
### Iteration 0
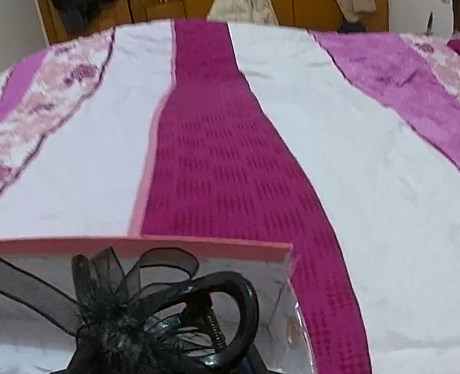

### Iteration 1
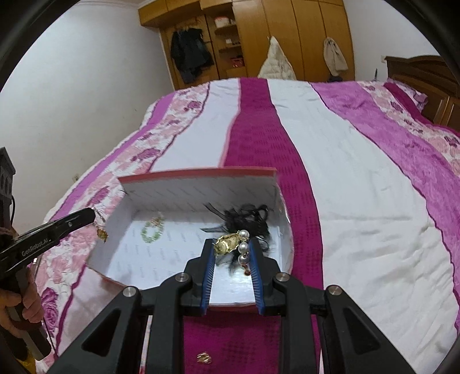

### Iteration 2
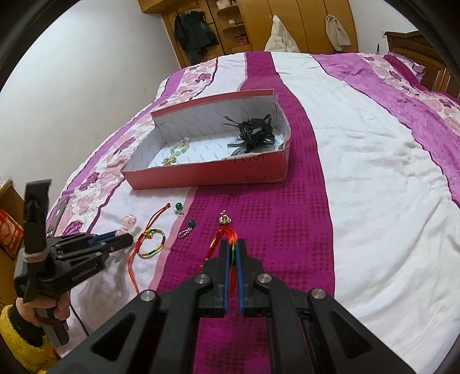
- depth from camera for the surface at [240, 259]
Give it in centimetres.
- About 8.9 centimetres.
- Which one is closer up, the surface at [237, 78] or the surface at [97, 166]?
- The surface at [97, 166].
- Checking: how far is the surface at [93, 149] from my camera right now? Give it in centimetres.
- About 130.6 centimetres.
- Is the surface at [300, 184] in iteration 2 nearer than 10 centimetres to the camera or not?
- No.
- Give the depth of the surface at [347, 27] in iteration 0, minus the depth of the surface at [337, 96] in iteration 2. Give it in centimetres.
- 171.9 centimetres.
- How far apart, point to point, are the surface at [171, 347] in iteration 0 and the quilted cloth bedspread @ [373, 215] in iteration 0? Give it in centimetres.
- About 26.5 centimetres.
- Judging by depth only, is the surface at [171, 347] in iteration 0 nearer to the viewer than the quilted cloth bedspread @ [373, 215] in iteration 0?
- Yes.
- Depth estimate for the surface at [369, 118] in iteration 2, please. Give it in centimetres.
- About 28.1 centimetres.
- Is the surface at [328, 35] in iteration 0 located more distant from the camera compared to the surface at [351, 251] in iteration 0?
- Yes.
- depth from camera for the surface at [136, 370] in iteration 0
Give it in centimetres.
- About 8.0 centimetres.
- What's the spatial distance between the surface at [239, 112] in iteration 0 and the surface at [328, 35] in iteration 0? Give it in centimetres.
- About 72.6 centimetres.
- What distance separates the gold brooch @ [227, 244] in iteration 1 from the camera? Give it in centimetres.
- About 11.5 centimetres.
